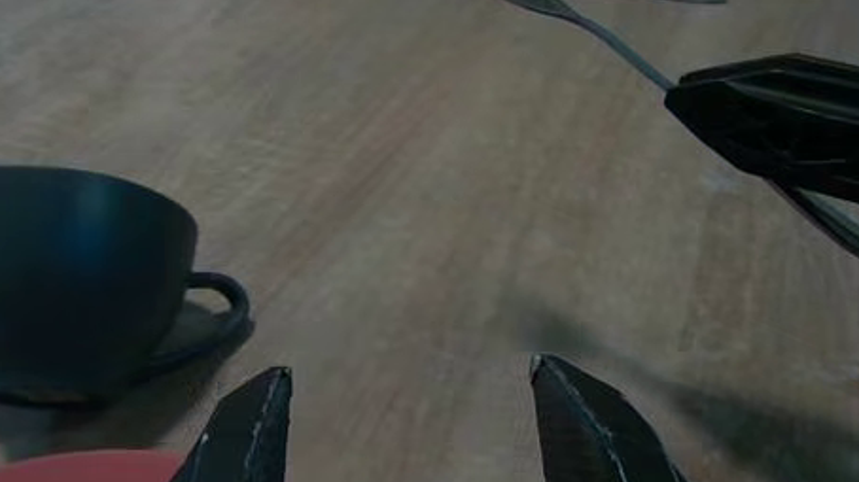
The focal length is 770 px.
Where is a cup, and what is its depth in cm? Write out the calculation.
Pixel: (59, 267)
Edges: (86, 172), (86, 405)
Size in the image = 405 - 172 = 233 px
True size ≈ 7.5 cm
Distance = focal length × true size / size in the image = 770 × 7.5 / 233 = 24.8 cm
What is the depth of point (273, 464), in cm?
9.1
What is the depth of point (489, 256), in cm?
32.9
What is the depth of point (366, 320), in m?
0.30
